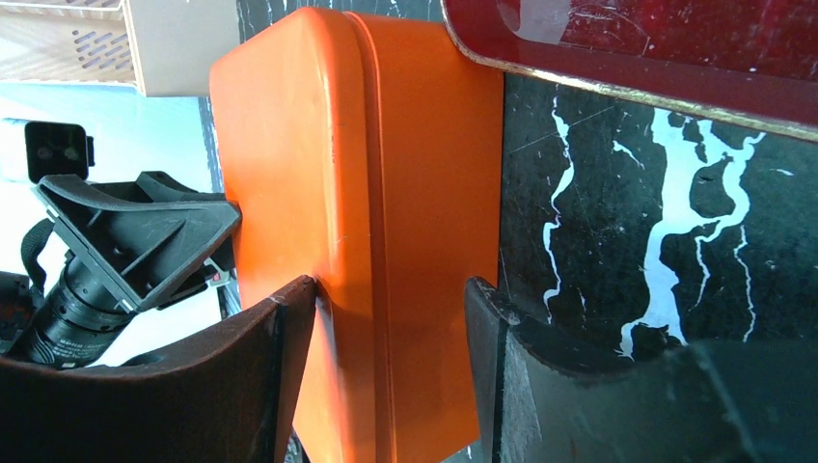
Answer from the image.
How far are the fingers' ends from the box at (357, 145)?
About 52 millimeters
